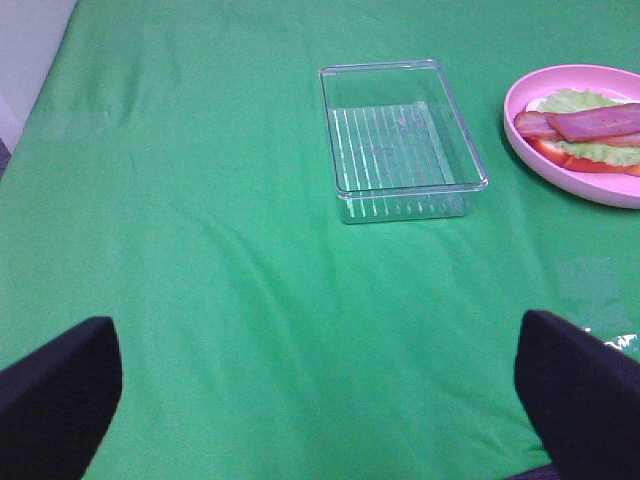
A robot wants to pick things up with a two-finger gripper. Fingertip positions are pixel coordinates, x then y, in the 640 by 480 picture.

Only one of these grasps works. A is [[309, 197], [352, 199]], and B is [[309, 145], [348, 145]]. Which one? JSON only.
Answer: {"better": "B", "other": "off_balance"}

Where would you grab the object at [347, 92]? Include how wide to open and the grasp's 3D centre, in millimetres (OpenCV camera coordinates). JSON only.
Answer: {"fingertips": [[427, 147], [498, 182]], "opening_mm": 78, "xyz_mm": [141, -53, 486]}

